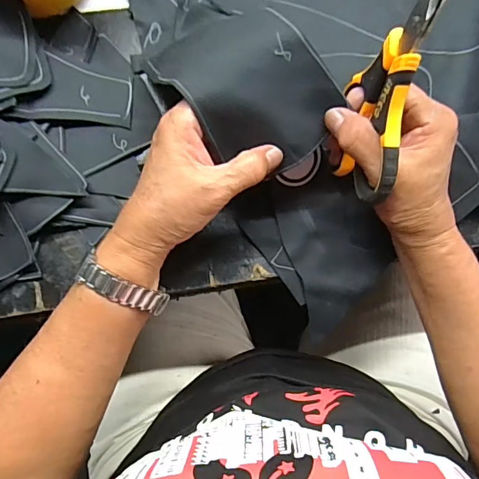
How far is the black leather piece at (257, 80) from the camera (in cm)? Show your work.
Opposite edges: (200, 24), (306, 161)
Actual size: about 11.3 cm
Size in the image = sqrt((306 - 200)^2 + (161 - 24)^2) = 173 px
Focal length: about 440 px
Depth = focal length * actual size / size in the image = 440 * 11.3 / 173 = 28.7 cm
